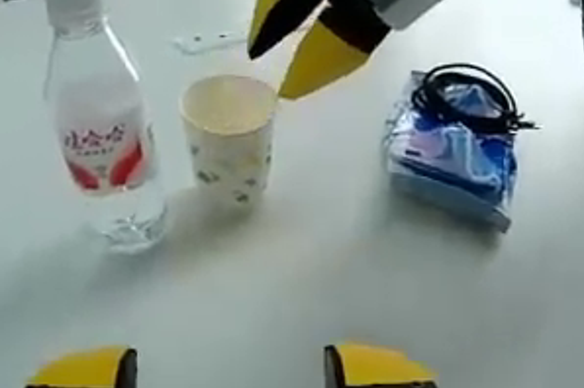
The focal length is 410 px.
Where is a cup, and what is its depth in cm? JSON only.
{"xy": [226, 108], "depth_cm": 29.2}
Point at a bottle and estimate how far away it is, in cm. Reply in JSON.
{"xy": [95, 98], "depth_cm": 19.3}
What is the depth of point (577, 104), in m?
0.410
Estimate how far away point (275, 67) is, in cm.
46.7
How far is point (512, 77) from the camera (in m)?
0.459
